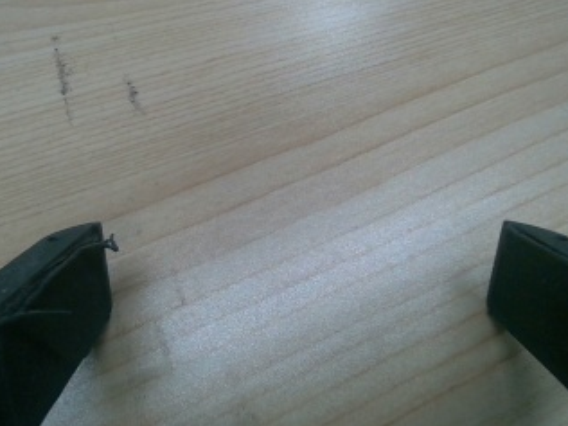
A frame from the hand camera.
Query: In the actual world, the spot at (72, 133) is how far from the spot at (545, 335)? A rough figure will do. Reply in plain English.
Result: The direct distance between the spot at (72, 133) and the spot at (545, 335) works out to 13 cm.
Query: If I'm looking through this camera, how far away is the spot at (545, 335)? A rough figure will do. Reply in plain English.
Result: Looking through the camera, the spot at (545, 335) is about 8 cm away.
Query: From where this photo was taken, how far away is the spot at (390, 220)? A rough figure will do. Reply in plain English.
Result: The spot at (390, 220) has a depth from the camera of 11 cm.
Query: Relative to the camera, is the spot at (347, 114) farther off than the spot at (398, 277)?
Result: yes
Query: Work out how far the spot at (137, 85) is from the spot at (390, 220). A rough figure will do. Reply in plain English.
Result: The spot at (137, 85) and the spot at (390, 220) sit about 9 cm from each other.
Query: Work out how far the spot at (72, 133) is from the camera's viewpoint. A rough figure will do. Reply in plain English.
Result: Measured from the camera, the spot at (72, 133) is 11 cm away.
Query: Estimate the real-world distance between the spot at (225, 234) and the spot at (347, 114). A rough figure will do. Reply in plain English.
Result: The direct distance between the spot at (225, 234) and the spot at (347, 114) works out to 6 cm.
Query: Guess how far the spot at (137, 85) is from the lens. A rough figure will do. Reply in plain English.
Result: The estimated depth of the spot at (137, 85) from the camera is 12 cm.
